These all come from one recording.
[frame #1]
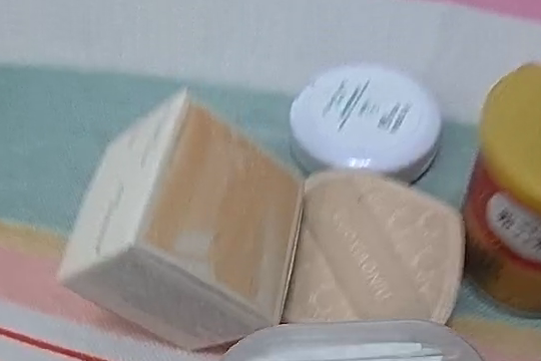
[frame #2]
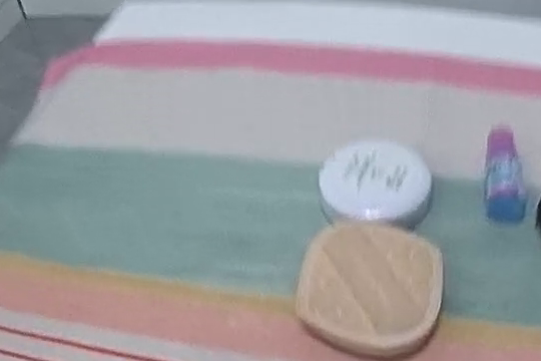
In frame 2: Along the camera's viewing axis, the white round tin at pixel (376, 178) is 30.3 centimeters out.
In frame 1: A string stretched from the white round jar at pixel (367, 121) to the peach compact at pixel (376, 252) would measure 5.6 centimeters.
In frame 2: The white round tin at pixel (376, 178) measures 5.7 centimeters across.
